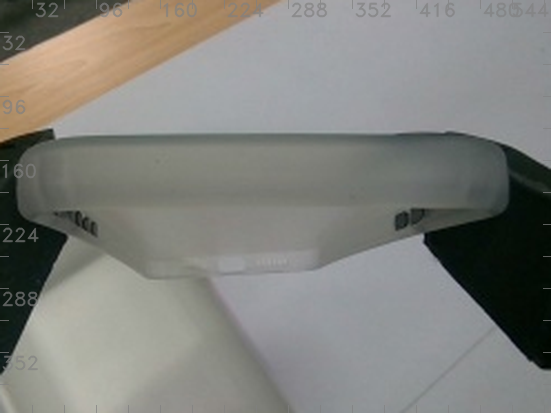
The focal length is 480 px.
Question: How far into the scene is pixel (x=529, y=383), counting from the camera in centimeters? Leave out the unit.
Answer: 30.2

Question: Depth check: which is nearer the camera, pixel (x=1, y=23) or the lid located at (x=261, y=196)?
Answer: lid located at (x=261, y=196)

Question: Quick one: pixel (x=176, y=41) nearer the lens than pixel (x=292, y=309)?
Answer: no

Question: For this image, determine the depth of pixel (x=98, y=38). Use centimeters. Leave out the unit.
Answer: 41.4

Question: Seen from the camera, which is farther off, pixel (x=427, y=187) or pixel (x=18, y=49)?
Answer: pixel (x=18, y=49)

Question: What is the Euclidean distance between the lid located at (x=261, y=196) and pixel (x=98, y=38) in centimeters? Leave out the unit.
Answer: 40.0

